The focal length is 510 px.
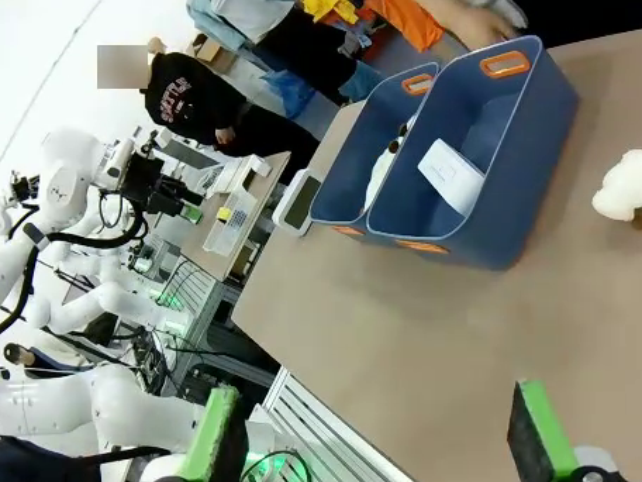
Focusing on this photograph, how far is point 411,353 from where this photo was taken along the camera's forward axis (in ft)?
1.983

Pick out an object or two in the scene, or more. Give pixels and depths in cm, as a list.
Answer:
- basket [531, 116]: 50.6 cm
- dotted clock [452, 172]: 56.1 cm

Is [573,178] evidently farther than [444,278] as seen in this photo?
No

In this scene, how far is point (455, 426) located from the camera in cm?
48.8

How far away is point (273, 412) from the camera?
3.666 ft

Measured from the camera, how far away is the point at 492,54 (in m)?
0.613

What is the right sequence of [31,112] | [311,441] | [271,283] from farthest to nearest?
[31,112], [271,283], [311,441]

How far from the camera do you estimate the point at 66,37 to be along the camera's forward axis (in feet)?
11.797

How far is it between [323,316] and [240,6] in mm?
2347

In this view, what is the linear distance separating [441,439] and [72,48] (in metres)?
4.199

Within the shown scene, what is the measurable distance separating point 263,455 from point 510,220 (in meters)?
0.743

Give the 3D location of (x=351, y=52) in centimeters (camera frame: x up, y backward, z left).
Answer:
(135.0, -351.0, -20.3)

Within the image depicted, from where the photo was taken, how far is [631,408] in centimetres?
33.8

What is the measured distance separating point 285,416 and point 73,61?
3.719 m

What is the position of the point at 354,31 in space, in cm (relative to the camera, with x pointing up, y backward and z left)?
(153.7, -354.9, -22.5)

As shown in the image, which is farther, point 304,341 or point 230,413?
point 304,341

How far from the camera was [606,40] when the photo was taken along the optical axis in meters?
0.559

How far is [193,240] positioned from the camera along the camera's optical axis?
8.740 ft
